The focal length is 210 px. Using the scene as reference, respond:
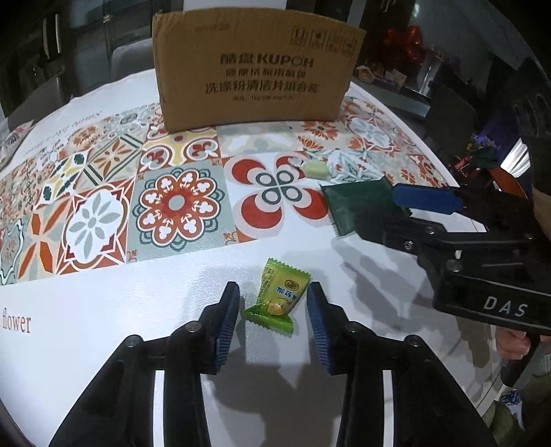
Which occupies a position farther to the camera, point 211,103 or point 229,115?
point 229,115

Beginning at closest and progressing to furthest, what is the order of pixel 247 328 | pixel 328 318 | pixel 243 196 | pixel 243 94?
pixel 328 318
pixel 247 328
pixel 243 196
pixel 243 94

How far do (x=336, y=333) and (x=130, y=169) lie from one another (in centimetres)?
23.3

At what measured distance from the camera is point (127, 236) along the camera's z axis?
0.143m

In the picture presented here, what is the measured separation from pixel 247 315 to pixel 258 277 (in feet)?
0.100

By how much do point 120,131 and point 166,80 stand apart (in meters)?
0.127

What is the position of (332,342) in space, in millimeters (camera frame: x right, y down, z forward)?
(23, 42, 72)

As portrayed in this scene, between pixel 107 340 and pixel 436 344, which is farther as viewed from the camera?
pixel 436 344

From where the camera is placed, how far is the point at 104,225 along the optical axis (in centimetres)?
14.4

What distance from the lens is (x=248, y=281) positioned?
14.0 centimetres

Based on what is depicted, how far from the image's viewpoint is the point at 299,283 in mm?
134

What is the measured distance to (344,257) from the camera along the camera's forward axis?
0.159 meters

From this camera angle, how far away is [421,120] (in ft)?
7.268

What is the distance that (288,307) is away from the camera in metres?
0.123

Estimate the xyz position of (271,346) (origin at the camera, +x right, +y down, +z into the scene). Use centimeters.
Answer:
(-0.1, 7.1, 12.0)

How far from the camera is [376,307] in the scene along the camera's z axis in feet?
0.461

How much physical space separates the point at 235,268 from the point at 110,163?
0.196 m

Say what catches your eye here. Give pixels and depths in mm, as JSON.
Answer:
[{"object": "patterned tile mat", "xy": [172, 179], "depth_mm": 179}, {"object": "small green-yellow candy packet", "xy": [276, 297], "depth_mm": 122}]
